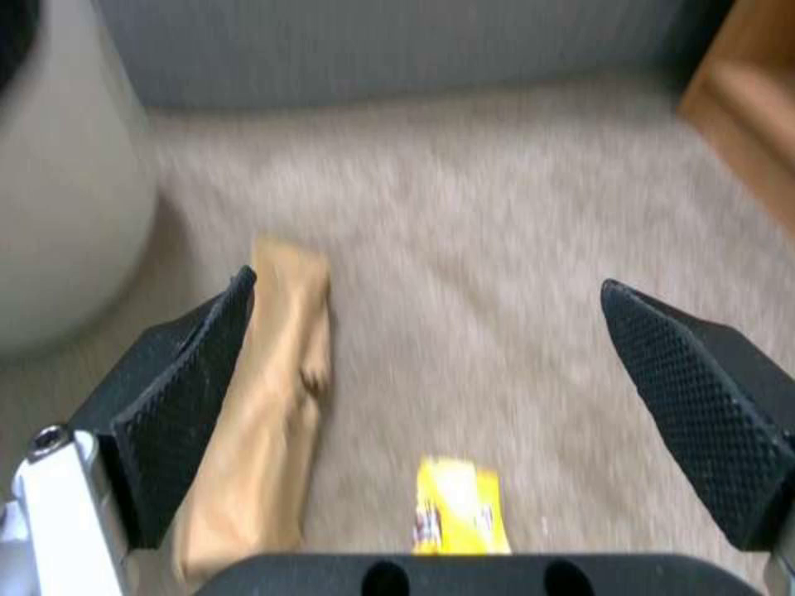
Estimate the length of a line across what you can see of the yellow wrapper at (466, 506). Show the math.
Real span ≈ 5.6 cm
Opposite edges: (416, 506), (501, 506)
Span in pixels = 501 - 416 = 85 px
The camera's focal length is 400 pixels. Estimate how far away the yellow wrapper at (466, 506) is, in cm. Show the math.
Depth = focal length × real span / span in pixels = 400 × 5.6 / 85 = 26.4 cm
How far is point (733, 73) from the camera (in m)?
0.554
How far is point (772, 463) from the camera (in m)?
0.069
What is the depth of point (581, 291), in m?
0.378
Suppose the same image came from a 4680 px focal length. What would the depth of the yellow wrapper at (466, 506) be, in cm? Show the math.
Depth = focal length × real span / span in pixels = 4680 × 5.6 / 85 = 308.3 cm
